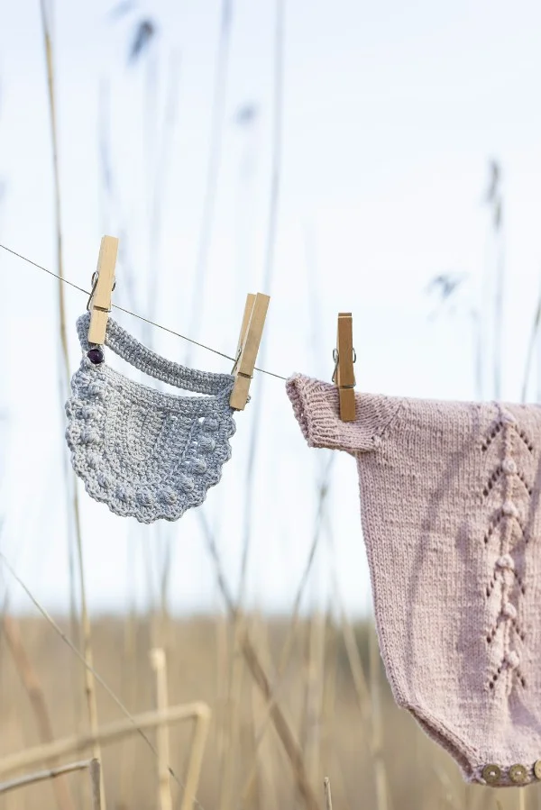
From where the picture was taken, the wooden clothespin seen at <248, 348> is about 0.780 meters away.
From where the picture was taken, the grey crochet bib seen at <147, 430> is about 0.793 meters away.
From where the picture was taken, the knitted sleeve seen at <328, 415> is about 0.789 meters away.
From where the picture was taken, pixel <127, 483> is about 0.772 meters away.
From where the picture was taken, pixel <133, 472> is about 0.781 meters away.
